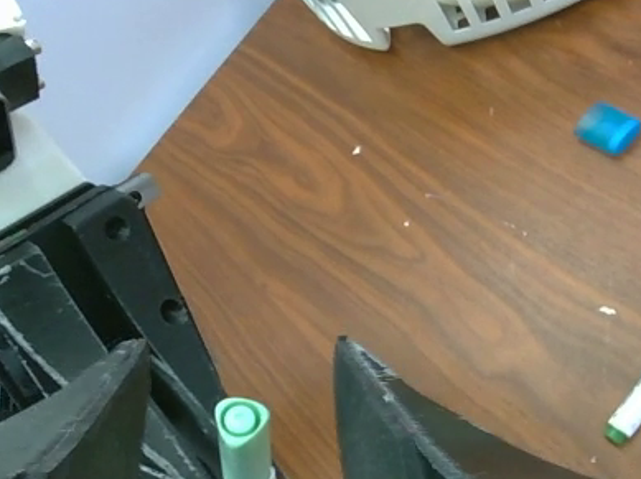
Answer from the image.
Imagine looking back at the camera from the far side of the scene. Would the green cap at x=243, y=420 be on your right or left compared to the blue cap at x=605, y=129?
Right.

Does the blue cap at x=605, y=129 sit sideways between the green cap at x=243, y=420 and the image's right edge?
Yes.

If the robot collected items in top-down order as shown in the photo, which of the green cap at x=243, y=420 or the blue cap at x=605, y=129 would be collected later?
The green cap.

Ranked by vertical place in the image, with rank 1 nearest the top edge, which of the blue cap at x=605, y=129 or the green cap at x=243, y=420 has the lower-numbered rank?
The blue cap.

